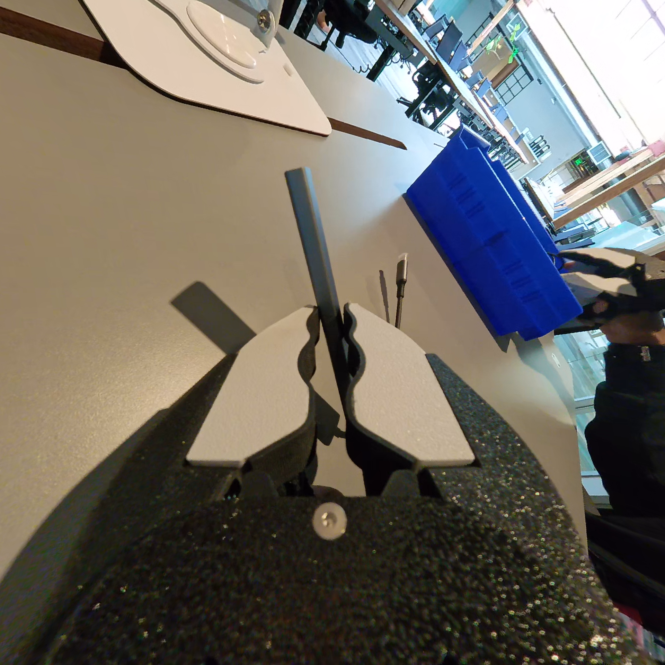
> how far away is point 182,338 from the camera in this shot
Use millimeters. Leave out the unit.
135
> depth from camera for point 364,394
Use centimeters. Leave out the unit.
8.1
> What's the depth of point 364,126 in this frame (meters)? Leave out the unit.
0.429
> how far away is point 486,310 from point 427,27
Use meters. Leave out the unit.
5.837
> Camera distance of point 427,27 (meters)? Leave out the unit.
4.063
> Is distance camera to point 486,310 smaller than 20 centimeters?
No.
